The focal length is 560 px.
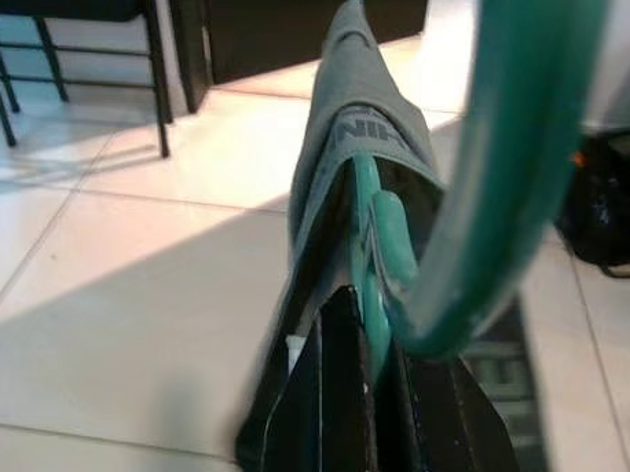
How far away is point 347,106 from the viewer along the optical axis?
162mm

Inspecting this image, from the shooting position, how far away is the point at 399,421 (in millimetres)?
71

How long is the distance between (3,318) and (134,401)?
296mm

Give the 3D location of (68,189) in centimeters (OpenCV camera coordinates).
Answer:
(-53.1, -10.0, 120.9)

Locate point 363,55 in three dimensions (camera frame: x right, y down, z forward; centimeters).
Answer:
(1.7, -6.3, 19.5)

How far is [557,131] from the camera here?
0.06m

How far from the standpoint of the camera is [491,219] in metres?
0.06

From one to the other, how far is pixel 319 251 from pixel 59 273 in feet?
3.35

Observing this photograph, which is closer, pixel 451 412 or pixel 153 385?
pixel 451 412

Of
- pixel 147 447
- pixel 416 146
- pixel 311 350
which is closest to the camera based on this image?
pixel 311 350

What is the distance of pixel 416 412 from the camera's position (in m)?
0.07

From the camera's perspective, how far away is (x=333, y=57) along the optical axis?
7.98 inches

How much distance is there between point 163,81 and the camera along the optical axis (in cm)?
121.7

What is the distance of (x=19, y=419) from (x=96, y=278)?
27.5 centimetres

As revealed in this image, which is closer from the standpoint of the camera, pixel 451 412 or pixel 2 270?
pixel 451 412

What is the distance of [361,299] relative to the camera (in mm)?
94

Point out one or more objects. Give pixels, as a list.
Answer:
- hanger (383, 252)

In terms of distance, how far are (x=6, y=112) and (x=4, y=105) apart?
0.054ft
